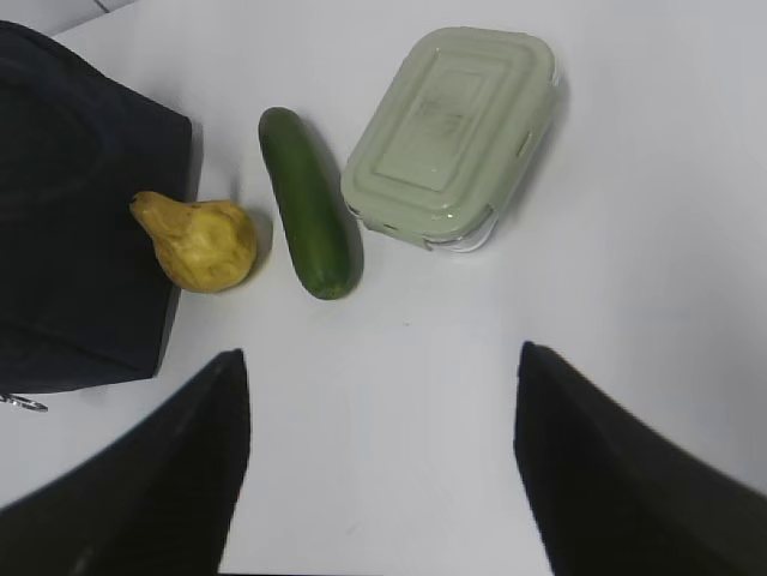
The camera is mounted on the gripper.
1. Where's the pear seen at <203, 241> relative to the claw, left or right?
left
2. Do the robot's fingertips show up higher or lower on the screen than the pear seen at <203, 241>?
lower
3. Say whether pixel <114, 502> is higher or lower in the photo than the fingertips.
lower
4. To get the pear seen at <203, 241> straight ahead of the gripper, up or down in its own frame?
down
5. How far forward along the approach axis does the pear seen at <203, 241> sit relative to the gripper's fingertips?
10.6 in
